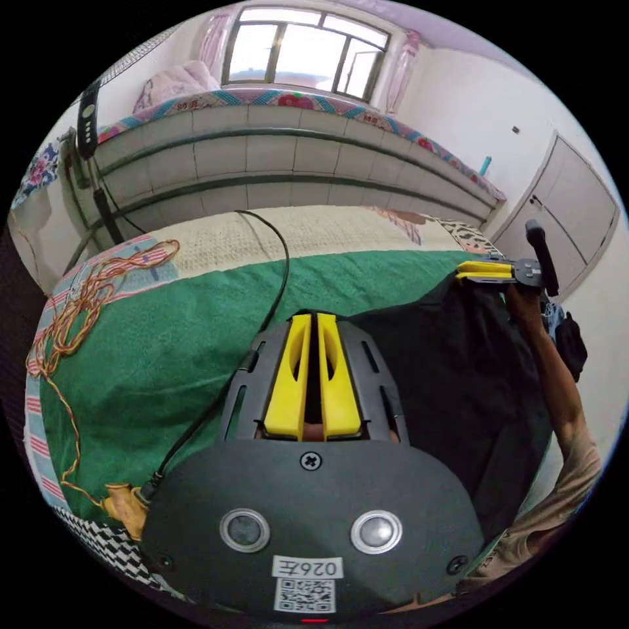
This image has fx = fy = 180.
what depth is the spot at <295, 215> at
Estimated at 37.3 cm.
dist the spot at <295, 215> to the spot at <213, 226>?
Somewhere around 17.8 cm.
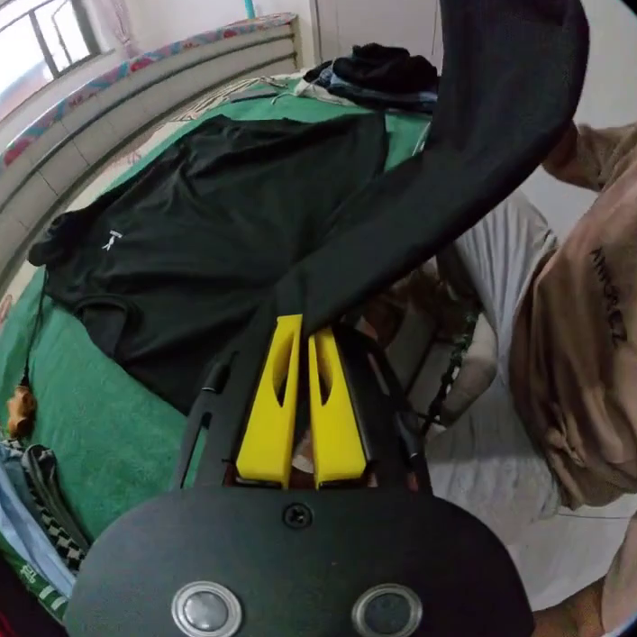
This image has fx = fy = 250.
what depth is the spot at <296, 118> at
Estimated at 56.2 cm.
dist the spot at <296, 118> to the spot at <284, 255>?
Somewhere around 51.1 cm.
